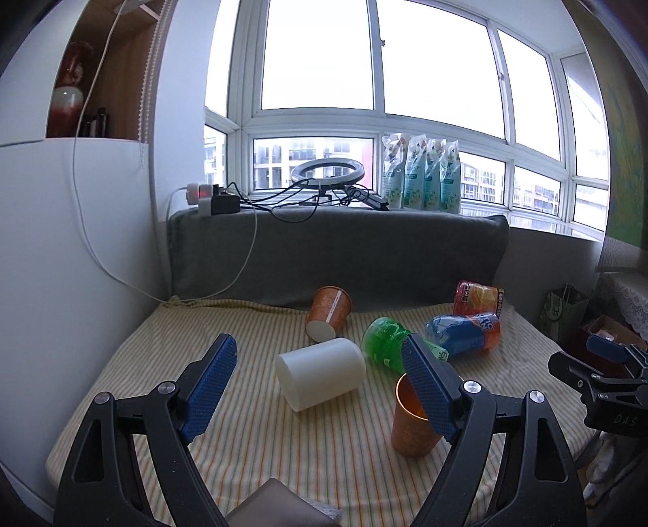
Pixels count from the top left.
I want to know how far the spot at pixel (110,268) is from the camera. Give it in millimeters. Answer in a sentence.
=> The spot at pixel (110,268) is at a depth of 362mm.
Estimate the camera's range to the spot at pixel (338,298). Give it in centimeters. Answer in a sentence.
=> From the lens, the spot at pixel (338,298) is about 41.9cm away.
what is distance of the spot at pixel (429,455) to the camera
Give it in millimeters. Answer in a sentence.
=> The spot at pixel (429,455) appears at a camera distance of 191mm.
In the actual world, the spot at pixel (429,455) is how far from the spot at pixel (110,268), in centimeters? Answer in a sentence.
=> The direct distance between the spot at pixel (429,455) and the spot at pixel (110,268) works out to 58.6cm.
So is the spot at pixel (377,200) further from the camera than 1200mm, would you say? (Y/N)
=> N
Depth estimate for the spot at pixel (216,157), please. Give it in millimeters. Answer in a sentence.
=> The spot at pixel (216,157) sits 1008mm from the camera.
